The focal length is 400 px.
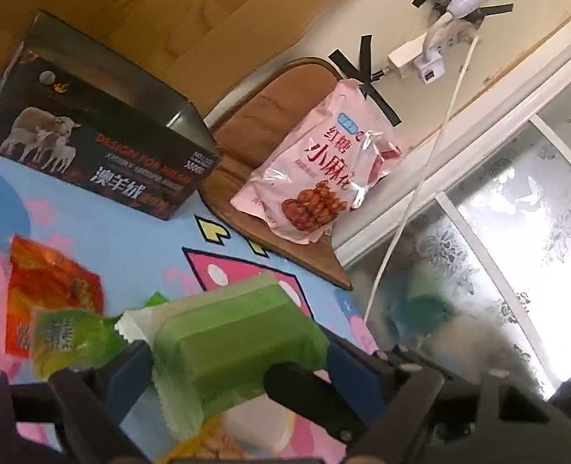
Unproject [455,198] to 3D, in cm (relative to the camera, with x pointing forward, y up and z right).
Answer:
(75.0, 6.8, 34.0)

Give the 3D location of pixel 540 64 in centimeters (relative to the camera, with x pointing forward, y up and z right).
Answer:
(64.3, 34.3, 52.7)

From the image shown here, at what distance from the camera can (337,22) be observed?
18.27 inches

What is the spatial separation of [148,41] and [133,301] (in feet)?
0.937

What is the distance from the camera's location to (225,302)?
15.8 cm

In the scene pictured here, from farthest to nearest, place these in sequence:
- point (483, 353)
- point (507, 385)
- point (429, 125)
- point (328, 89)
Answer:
point (429, 125)
point (483, 353)
point (328, 89)
point (507, 385)

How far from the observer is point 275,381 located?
0.140 m

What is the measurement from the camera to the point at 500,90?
26.93 inches

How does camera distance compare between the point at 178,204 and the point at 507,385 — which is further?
the point at 178,204

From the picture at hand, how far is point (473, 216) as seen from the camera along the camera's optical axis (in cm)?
72.2

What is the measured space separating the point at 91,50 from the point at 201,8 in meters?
0.126

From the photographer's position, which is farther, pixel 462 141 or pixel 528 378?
pixel 462 141

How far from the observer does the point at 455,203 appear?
748 mm

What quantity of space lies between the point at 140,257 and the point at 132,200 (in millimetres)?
60

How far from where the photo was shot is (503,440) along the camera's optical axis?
6.1 centimetres

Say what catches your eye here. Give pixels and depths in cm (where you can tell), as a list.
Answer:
- open dark tin box (107, 143): 27.5 cm
- green packet (75, 331)
- brown cushion (263, 121): 52.4 cm
- green wrapped cake snack (237, 348): 14.0 cm
- cord (424, 175)
- orange snack packet (48, 288): 19.2 cm

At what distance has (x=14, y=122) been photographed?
0.223 metres

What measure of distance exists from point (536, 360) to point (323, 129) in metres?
0.534
